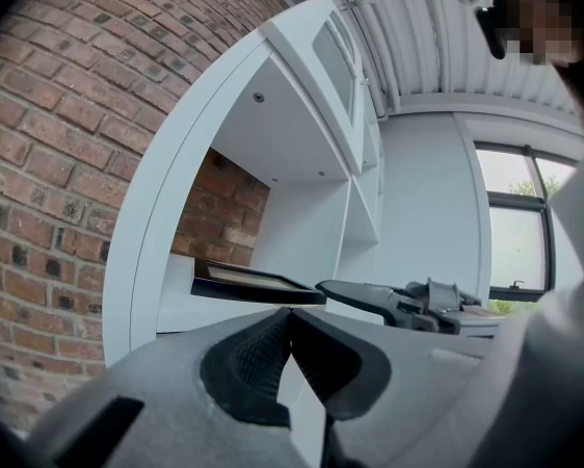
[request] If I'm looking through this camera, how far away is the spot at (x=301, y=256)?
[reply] about 31.9 cm
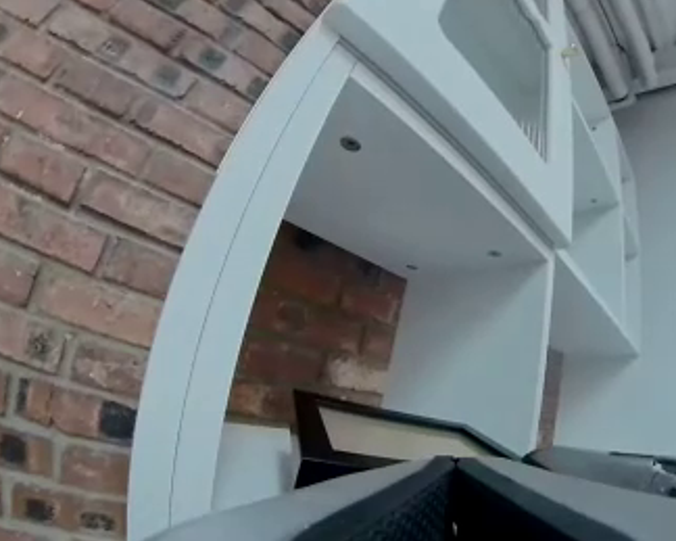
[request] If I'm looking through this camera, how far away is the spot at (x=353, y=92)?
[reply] about 17.7 cm
